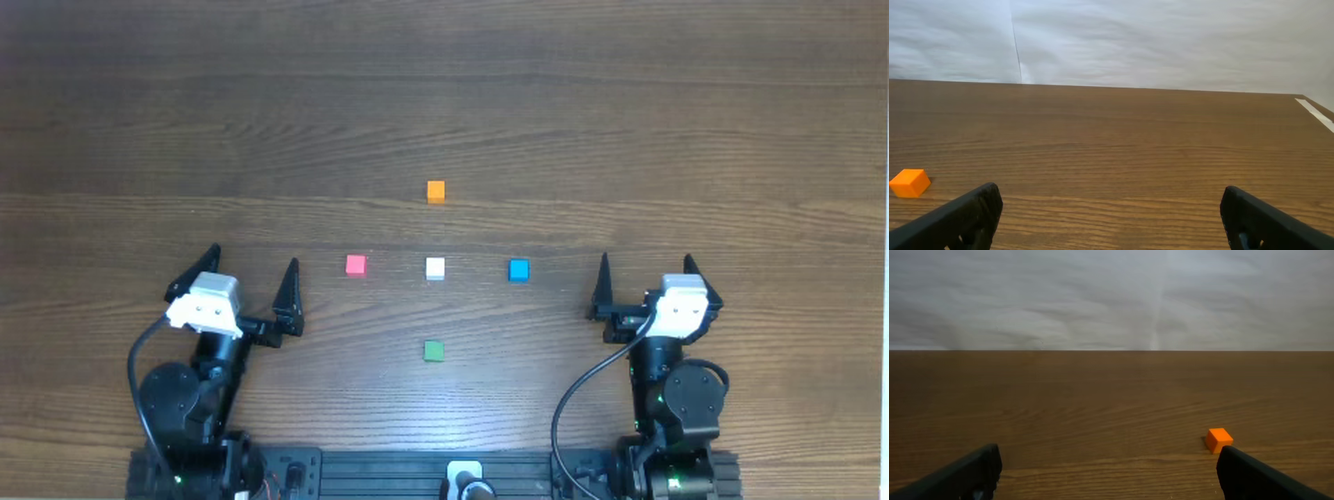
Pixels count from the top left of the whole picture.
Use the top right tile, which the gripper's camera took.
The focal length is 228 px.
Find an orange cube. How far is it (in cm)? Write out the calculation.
Location: (909, 183)
Endpoints: (909, 168), (909, 198)
Apparent span = 198 - 168 = 30 px
Actual span ≈ 3.8 cm
Distance from the camera = focal length × actual span / apparent span = 228 × 3.8 / 30 = 28.9 cm
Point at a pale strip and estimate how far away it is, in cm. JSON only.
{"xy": [1313, 113], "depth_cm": 55.9}
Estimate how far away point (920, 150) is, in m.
0.381
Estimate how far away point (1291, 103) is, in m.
0.604
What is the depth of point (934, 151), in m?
0.379
